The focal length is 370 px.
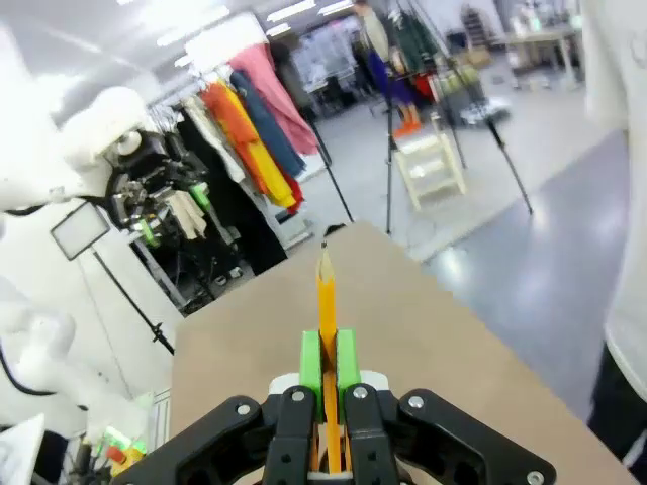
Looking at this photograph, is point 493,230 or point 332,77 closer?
point 493,230

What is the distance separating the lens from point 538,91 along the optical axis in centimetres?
396.6

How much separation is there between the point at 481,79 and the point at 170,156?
6.11 m

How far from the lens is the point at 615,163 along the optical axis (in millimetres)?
2126

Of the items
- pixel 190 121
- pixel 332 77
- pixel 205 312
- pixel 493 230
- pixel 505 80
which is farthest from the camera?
pixel 332 77

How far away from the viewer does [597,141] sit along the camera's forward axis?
2452 mm

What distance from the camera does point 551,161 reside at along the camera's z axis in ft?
8.34

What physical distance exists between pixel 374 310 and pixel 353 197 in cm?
290.3

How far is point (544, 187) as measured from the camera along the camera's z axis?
2313 millimetres

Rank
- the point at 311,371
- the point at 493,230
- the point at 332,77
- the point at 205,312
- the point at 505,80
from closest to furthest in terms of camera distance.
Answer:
the point at 311,371 < the point at 205,312 < the point at 493,230 < the point at 505,80 < the point at 332,77

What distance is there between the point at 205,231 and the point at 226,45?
3646mm

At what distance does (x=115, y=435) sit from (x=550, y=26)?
6400mm

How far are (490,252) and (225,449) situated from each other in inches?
87.96

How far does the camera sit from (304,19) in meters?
4.97

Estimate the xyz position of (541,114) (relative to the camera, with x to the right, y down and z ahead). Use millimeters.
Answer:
(2378, -1494, 3351)

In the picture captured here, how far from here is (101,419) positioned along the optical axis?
0.75 meters

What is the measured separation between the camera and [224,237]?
6.362ft

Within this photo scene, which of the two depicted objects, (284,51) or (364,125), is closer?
(284,51)

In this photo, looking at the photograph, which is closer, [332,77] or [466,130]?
[466,130]

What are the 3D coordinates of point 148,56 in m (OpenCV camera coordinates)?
(-2.311, -2.565, 3.982)

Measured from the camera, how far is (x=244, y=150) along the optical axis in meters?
1.82

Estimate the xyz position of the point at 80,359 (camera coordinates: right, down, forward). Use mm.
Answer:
(-624, 277, 771)

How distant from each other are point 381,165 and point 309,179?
0.97 m
